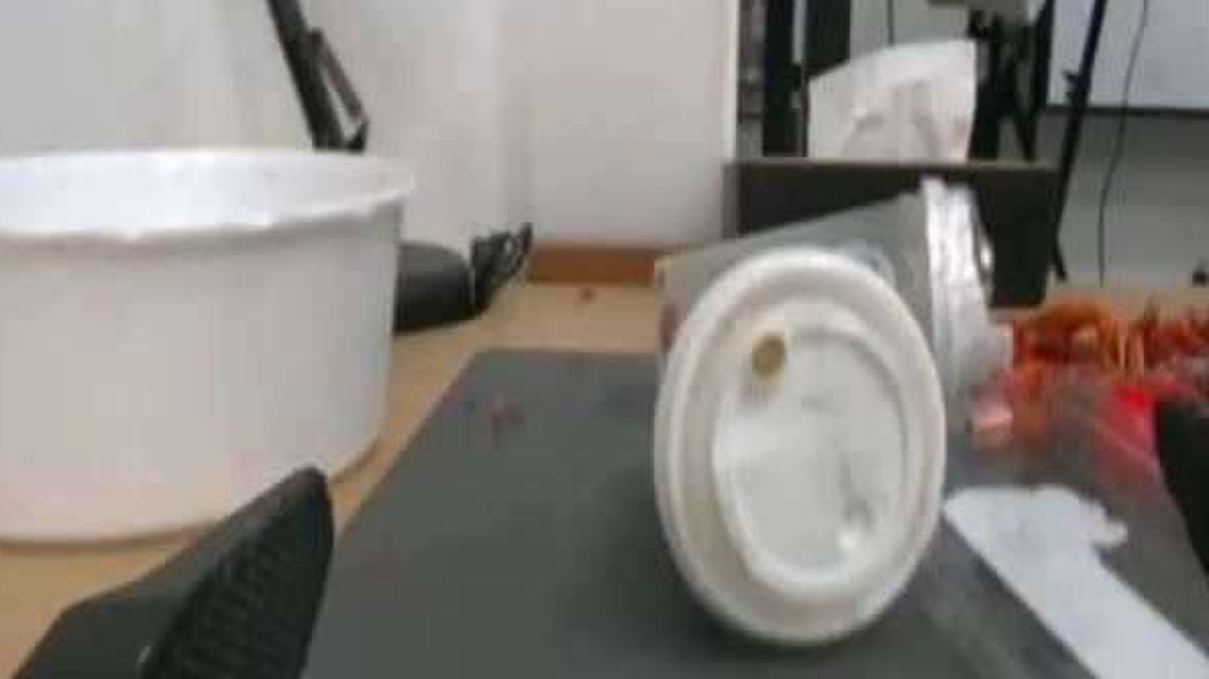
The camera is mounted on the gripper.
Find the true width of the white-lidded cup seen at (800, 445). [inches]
3.5 inches

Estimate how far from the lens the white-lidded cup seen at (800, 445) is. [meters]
0.288 meters

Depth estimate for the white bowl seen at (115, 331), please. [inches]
13.2 inches

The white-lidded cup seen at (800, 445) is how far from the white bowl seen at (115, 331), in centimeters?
23.1 centimeters

